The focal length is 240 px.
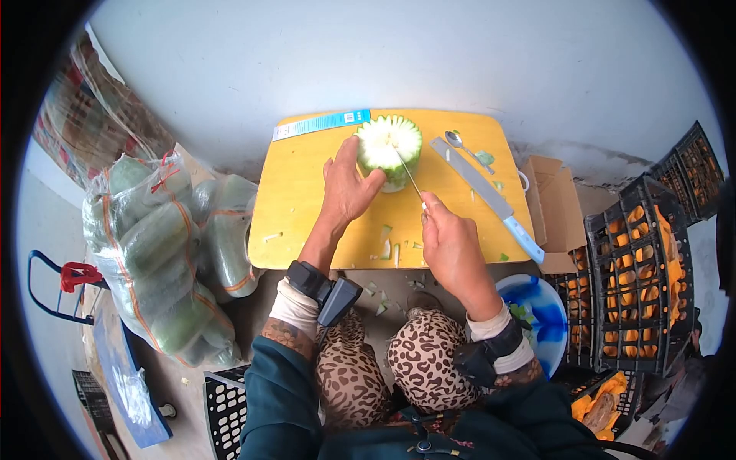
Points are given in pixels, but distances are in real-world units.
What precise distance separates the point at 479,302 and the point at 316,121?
52.5cm

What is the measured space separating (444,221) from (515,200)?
0.307 metres

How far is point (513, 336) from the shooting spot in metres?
0.223

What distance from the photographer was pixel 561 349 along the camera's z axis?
0.494 m

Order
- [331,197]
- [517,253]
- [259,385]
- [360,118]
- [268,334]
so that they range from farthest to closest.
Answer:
1. [360,118]
2. [517,253]
3. [331,197]
4. [268,334]
5. [259,385]

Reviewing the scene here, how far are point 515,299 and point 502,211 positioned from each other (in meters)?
0.405

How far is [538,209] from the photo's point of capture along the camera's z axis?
50.0 centimetres

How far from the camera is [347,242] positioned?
42.7cm

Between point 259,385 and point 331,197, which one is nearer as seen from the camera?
point 259,385

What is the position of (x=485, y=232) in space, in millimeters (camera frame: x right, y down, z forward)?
(211, -9, 424)

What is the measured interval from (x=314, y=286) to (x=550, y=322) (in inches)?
28.50

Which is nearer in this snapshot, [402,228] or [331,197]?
[331,197]

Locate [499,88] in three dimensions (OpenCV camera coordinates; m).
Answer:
(0.324, -0.393, 0.470)

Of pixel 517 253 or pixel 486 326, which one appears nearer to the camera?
pixel 486 326

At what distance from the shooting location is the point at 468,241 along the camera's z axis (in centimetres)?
24.2

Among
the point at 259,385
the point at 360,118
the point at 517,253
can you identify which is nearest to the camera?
the point at 259,385

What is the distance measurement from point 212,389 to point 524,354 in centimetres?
67.7

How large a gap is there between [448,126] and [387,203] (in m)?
0.262

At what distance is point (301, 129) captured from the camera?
1.691 feet

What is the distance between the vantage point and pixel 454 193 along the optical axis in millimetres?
457

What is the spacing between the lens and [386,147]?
0.345 metres

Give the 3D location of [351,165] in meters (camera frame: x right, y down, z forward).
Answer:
(-0.034, -0.098, 0.311)

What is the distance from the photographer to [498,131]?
19.57 inches
